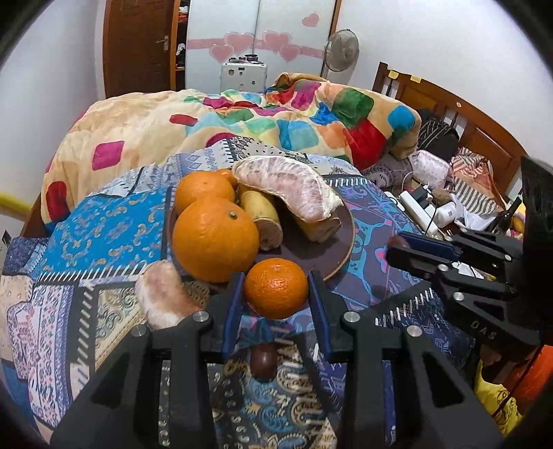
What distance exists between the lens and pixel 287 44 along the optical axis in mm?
1498

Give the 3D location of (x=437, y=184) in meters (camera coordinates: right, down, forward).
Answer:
(0.707, -0.167, 0.731)

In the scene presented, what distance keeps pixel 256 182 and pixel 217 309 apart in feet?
0.47

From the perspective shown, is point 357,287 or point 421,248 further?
point 357,287

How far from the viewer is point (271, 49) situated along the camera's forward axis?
4.938 ft

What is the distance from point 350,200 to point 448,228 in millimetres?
603

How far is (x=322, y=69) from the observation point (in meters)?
1.66

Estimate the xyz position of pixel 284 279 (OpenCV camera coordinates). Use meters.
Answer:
(0.004, 0.029, 0.106)

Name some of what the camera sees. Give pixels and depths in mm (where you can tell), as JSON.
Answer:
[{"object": "dark brown plate", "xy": [311, 249], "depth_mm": 206}, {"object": "fan", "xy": [340, 48], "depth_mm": 1223}, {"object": "wooden headboard", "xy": [449, 111]}, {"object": "small mandarin", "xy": [277, 288], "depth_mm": 104}, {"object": "colourful quilt", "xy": [242, 117], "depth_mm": 584}, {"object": "pomelo segment", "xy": [162, 297], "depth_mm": 141}]

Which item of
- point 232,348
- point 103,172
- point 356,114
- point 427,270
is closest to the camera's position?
point 232,348

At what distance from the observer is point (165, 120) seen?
0.47m

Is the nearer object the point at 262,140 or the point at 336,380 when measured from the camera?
the point at 336,380

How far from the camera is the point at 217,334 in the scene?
0.233 ft

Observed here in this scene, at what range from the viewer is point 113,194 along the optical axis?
0.30m

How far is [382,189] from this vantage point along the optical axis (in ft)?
2.23

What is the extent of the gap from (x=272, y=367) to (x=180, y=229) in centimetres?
11.5

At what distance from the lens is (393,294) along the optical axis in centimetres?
18.3

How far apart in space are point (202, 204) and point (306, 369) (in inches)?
5.64
